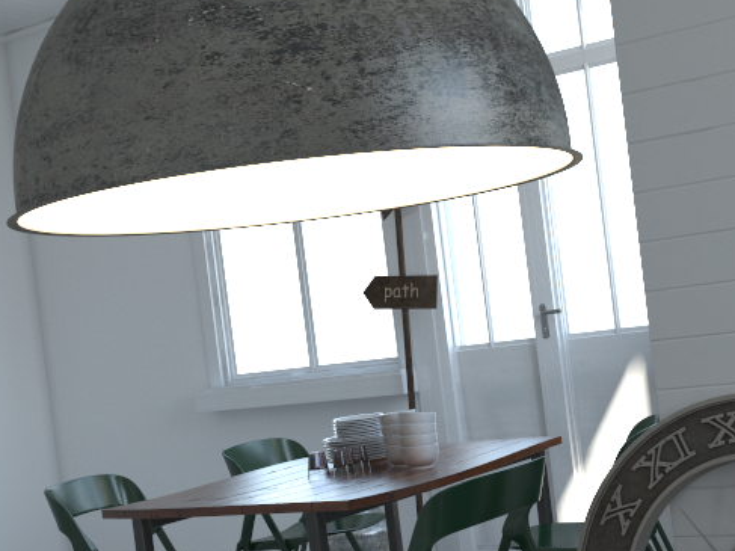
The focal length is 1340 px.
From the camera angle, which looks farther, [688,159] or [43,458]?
[43,458]

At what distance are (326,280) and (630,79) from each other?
12.5 feet

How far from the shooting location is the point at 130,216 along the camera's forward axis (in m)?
1.62

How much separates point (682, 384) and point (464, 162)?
2.48 m

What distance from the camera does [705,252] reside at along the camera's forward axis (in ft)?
12.8

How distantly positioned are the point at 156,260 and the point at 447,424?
7.41 feet

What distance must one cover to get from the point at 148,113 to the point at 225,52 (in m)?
0.09

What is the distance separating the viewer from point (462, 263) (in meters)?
7.13

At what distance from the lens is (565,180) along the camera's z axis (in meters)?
6.78

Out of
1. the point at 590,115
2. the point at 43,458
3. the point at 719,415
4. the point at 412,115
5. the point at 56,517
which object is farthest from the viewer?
the point at 43,458

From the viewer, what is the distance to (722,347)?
387 cm

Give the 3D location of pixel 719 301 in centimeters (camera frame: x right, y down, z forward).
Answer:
(102, 7, 387)

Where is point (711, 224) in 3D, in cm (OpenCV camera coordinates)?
(100, -15, 387)

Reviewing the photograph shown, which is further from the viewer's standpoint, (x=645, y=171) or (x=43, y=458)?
(x=43, y=458)

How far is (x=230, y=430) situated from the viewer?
801 cm

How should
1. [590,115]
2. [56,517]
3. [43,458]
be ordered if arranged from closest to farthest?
[56,517] → [590,115] → [43,458]

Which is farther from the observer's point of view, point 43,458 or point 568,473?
point 43,458

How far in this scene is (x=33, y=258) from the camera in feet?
29.2

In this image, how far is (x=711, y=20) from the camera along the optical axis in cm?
386

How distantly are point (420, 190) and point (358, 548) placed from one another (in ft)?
16.1

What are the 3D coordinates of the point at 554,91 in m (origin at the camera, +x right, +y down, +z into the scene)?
(0.18, -0.18, 1.32)

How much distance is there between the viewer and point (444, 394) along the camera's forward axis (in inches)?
282

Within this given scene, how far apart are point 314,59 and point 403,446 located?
3795 mm
